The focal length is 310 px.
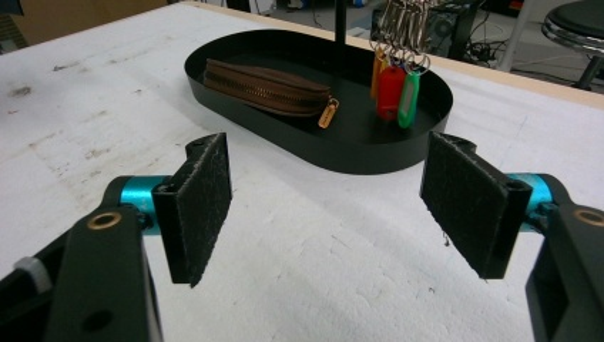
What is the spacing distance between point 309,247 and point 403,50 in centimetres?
15.6

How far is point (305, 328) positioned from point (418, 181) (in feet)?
0.434

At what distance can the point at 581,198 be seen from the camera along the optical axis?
20.8 centimetres

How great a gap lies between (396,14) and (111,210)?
0.220 m

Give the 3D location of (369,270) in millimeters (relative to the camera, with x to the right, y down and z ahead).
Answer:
(40, 58, 181)

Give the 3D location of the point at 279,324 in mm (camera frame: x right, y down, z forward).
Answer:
(-11, 81, 162)

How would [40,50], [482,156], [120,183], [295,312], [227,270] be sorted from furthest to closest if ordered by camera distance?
[40,50] → [482,156] → [227,270] → [295,312] → [120,183]

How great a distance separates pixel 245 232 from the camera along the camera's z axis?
206mm

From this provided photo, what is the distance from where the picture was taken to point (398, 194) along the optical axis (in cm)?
22.2

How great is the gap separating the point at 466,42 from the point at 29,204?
1.936 meters

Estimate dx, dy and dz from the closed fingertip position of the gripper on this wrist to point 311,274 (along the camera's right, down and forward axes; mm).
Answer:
(-3, 54, 69)

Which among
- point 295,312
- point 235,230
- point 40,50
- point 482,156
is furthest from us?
point 40,50

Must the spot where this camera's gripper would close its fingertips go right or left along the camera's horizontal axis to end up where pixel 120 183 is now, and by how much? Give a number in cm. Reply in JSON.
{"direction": "left", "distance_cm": 6.0}

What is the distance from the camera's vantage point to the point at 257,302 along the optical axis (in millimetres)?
171

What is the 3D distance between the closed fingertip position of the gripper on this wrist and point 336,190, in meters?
0.118

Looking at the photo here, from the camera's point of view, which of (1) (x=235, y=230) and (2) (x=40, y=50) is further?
(2) (x=40, y=50)

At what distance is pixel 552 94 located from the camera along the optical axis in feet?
1.036

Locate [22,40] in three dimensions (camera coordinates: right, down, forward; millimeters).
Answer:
(-1598, -743, 1762)

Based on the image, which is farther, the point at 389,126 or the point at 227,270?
the point at 389,126

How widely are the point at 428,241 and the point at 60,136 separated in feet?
1.145

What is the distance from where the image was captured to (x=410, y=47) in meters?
0.222

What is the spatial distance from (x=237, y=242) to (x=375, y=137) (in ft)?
0.483

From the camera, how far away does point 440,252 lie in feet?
0.610

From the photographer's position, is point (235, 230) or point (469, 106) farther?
point (469, 106)

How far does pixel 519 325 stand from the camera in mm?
154

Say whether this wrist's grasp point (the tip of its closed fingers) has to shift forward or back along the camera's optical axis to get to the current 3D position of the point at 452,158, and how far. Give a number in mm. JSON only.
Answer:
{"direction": "back", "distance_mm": 19}

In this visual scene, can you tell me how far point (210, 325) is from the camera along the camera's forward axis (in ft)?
0.537
